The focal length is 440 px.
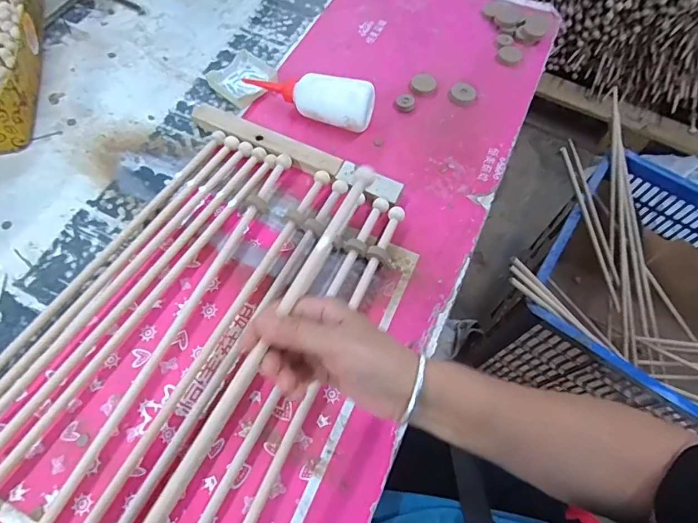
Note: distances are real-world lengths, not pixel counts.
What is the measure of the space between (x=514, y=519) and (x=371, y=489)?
12.6 centimetres

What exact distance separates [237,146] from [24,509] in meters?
0.426

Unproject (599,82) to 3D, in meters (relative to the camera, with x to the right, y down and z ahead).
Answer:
(0.762, -0.545, 1.325)

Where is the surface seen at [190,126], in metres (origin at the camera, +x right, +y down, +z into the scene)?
(-0.212, -0.181, 0.583)

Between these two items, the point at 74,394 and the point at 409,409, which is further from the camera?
the point at 74,394

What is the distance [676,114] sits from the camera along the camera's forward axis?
1302 millimetres

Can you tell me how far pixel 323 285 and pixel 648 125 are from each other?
1315mm

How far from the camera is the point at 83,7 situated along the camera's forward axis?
0.670 m

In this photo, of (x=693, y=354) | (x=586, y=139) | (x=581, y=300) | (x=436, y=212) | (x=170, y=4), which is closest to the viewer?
(x=436, y=212)

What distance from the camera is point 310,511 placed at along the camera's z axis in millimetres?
387

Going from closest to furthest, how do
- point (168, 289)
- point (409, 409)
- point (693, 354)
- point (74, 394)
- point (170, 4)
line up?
point (409, 409) → point (74, 394) → point (168, 289) → point (170, 4) → point (693, 354)

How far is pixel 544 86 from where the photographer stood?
1.388 m

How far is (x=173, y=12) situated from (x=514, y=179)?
3.362ft

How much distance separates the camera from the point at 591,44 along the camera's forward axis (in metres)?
1.275

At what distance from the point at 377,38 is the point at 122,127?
39.0 centimetres

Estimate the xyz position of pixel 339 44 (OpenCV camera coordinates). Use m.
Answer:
(-0.015, -0.328, 0.660)

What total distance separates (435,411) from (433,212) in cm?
27.7

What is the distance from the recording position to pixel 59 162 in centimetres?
54.8

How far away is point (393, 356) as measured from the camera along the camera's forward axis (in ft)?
1.042

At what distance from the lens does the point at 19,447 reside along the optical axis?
1.312ft

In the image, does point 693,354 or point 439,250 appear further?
point 693,354

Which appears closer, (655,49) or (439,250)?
(439,250)

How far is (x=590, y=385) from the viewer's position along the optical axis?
32.42 inches
